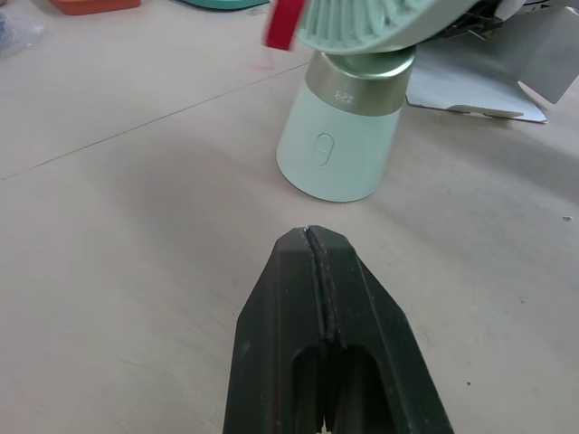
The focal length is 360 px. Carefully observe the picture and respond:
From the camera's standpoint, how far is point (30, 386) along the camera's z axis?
5.63 inches

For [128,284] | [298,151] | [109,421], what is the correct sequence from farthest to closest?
[298,151] > [128,284] > [109,421]

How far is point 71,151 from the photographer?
0.245m

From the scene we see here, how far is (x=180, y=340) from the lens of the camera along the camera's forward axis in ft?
0.538

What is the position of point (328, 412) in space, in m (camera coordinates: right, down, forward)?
(0.007, 0.036, 0.065)

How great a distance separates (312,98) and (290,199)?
0.066 m

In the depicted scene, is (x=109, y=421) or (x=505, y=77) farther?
(x=505, y=77)

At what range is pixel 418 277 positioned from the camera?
20.5 centimetres

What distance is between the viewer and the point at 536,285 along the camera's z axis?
0.211 metres

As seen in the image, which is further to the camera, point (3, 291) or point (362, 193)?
point (362, 193)

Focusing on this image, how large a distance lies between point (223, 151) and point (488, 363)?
21.0 cm

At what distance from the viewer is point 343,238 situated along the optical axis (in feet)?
0.268

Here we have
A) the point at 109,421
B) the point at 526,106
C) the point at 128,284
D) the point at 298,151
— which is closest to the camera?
the point at 109,421

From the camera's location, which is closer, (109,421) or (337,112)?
(109,421)

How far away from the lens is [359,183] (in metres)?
0.236

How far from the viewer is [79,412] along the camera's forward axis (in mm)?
139

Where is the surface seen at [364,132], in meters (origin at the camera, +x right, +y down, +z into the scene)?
(0.044, -0.049, 0.214)

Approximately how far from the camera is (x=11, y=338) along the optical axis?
0.155 metres

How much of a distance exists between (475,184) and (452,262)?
8.8cm

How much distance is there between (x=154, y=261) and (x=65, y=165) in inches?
4.12

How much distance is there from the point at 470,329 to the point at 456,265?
0.042 meters

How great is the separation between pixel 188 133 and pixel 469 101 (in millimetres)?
283

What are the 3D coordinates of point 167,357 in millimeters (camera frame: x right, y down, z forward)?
(-55, 64, 158)
